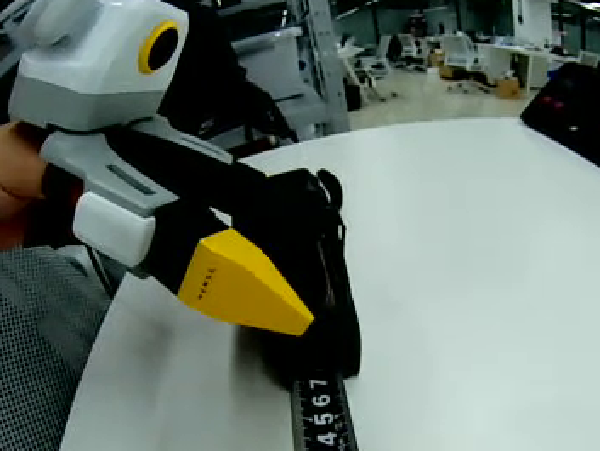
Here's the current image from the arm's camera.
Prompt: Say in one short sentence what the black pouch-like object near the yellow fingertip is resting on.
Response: It is resting on the white table.

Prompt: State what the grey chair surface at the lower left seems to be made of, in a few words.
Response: Woven mesh fabric

Prompt: Give me the depth of the spot at x=323, y=436.
Response: About 0.116 metres.

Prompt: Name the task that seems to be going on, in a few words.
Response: Handling a black bag-like item with a gripper

